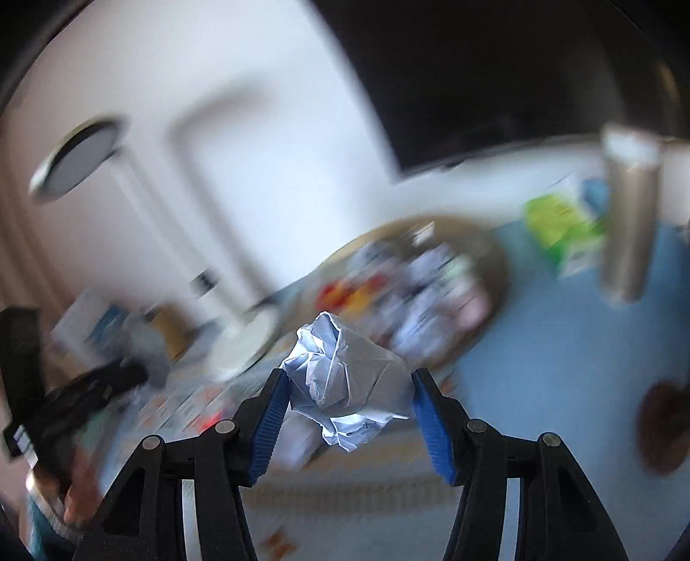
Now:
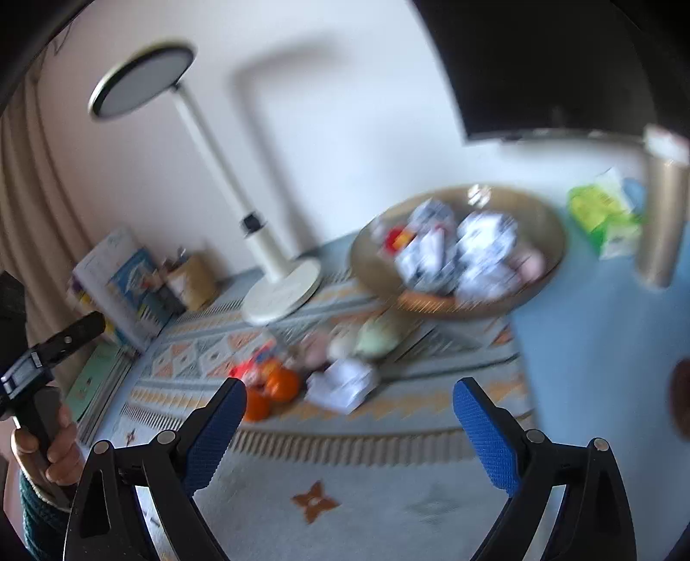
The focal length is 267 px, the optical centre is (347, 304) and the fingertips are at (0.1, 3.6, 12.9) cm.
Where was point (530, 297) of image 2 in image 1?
[478, 340]
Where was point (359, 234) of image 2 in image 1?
[307, 282]
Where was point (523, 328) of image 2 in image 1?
[469, 373]
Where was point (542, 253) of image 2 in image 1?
[486, 289]
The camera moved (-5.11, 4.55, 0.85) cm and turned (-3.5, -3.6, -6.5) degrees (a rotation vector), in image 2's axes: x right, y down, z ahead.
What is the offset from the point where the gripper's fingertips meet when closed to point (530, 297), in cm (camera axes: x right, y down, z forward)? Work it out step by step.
In image 1: (478, 340)
Lens distortion: too large to triangulate
Depth ≈ 20.6 cm
Right of the camera ≈ 17.0 cm
Down from the camera ≈ -0.6 cm
From the fingertips = (right, down, depth) - fingertips = (17.0, -0.6, 20.6) - (0.1, 3.6, 12.9) = (16.9, -4.2, 7.7) cm
Would closing now pinch that exact spot? no
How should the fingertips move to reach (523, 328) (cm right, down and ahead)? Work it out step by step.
In image 1: (469, 373)
Lens distortion: too large to triangulate
Depth ≈ 23.2 cm
Right of the camera ≈ 18.2 cm
Down from the camera ≈ 2.4 cm
From the fingertips = (right, down, depth) - fingertips = (18.2, 2.4, 23.2) - (0.1, 3.6, 12.9) = (18.1, -1.2, 10.3) cm
Would closing now pinch that exact spot? no
